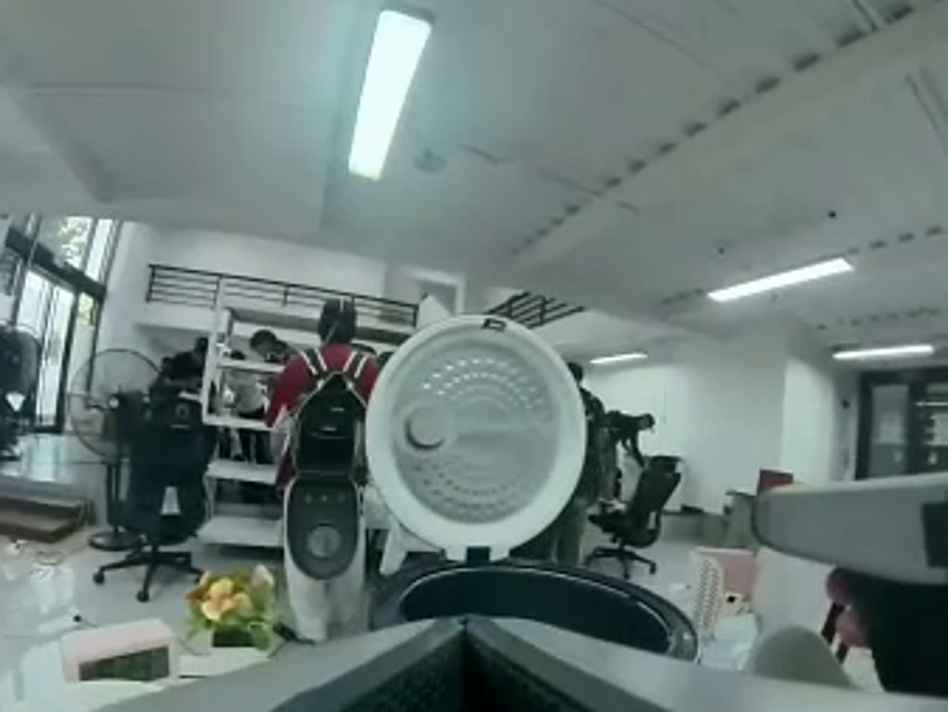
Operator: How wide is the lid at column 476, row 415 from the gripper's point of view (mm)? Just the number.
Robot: 269
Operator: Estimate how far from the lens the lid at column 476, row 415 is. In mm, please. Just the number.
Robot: 485
